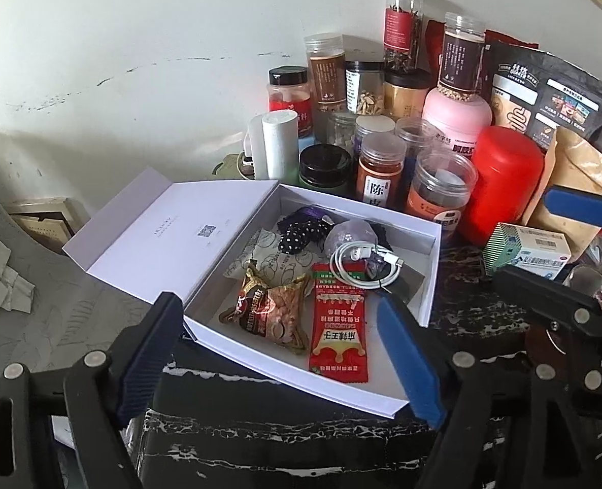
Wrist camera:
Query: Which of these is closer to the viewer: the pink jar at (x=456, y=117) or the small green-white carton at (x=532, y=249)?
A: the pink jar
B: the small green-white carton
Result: B
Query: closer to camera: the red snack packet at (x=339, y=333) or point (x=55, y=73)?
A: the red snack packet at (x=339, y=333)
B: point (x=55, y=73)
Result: A
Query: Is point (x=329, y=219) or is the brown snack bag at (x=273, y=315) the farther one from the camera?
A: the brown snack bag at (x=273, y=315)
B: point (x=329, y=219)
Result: B
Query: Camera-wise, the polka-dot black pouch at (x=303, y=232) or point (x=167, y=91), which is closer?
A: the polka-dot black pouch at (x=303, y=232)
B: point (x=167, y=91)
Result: A
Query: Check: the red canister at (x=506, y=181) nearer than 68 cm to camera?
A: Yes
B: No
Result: A
